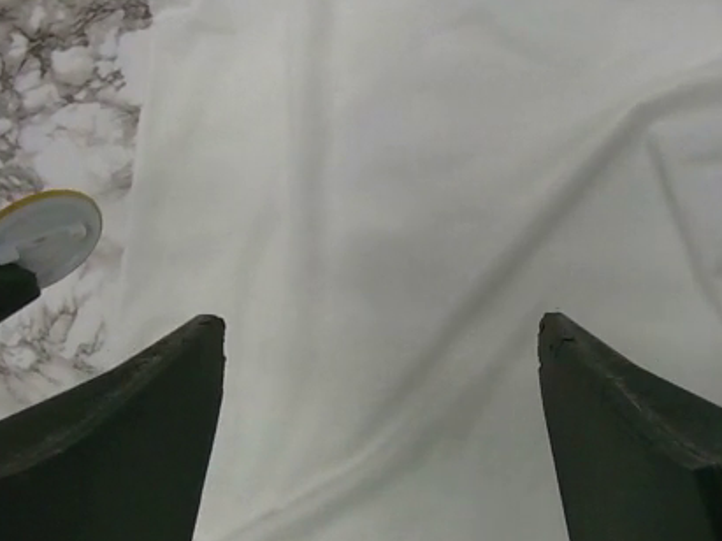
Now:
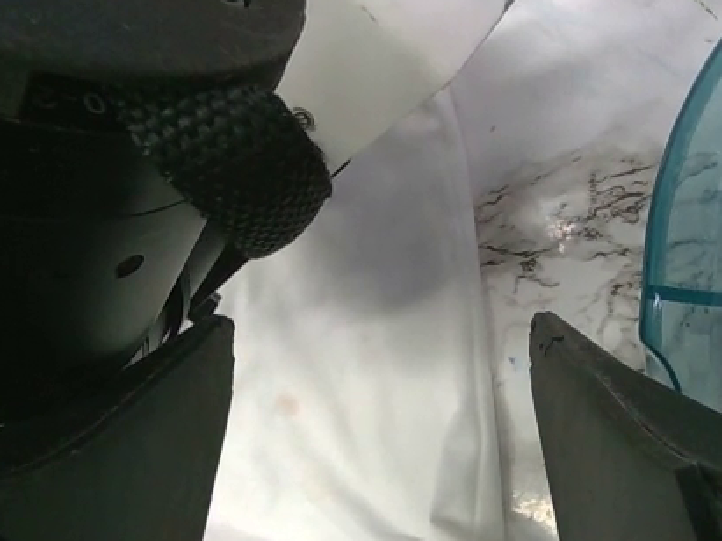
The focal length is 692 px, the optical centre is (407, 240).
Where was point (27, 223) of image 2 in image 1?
moved
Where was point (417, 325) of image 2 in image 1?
hidden
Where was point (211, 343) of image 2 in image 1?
on the gripper
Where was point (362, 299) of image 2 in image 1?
hidden
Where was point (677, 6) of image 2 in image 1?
out of view
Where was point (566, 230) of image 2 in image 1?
out of view
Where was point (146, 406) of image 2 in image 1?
on the gripper
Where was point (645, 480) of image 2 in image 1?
on the gripper
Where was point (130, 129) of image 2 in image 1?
moved
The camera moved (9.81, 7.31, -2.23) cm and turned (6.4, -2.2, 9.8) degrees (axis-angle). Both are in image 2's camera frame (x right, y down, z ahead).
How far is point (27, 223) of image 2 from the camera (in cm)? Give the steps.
Same point in image 1: it moved, so can't triangulate
Depth by eye ≈ 7.1 cm
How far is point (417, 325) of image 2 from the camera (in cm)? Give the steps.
Same point in image 1: hidden, so can't triangulate
Depth by eye ≈ 25.3 cm
